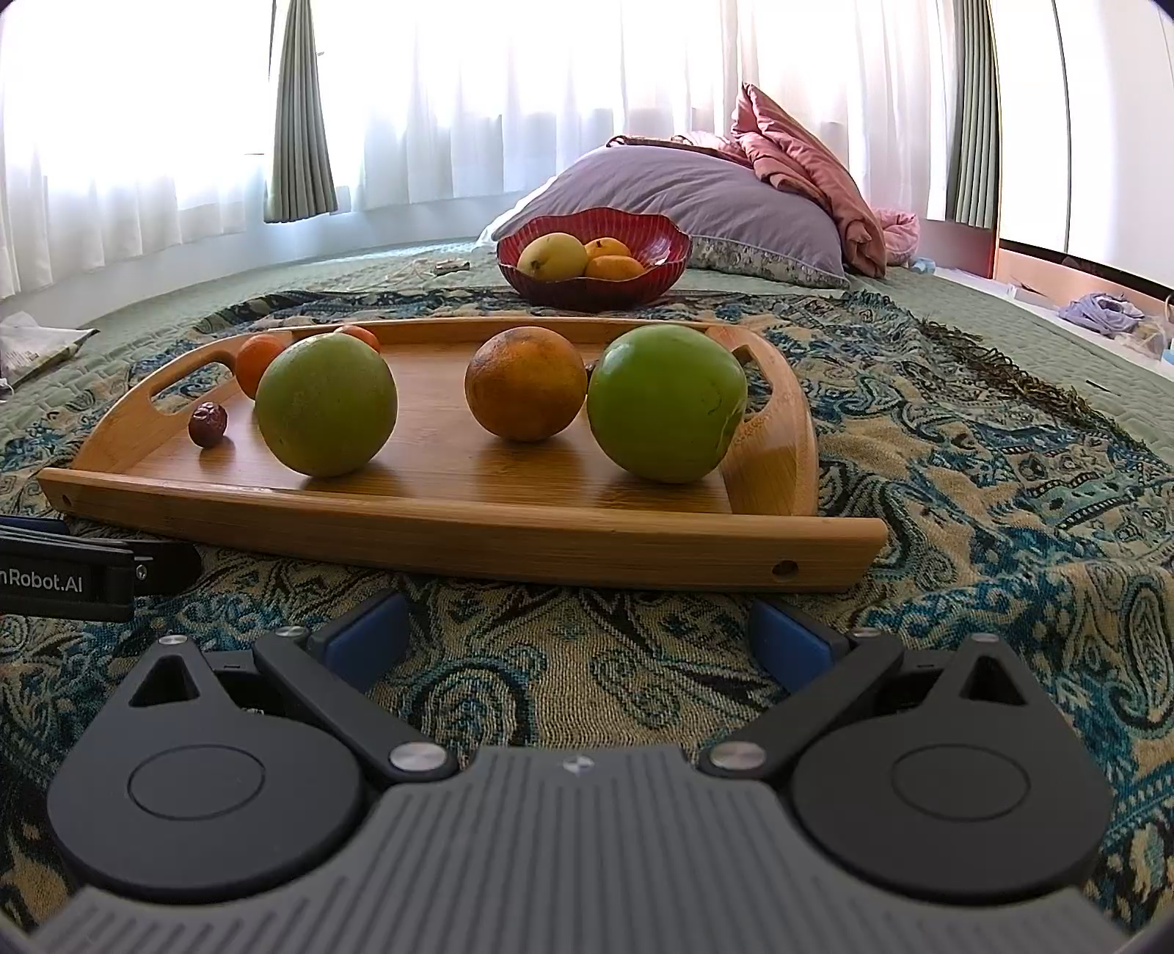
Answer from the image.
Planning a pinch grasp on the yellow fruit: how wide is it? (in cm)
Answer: 7 centimetres
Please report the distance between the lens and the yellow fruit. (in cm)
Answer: 53 centimetres
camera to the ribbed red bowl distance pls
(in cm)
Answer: 61 centimetres
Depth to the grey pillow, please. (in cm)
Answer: 87 centimetres
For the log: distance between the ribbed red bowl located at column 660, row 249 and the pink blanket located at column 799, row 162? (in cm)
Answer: 58 centimetres
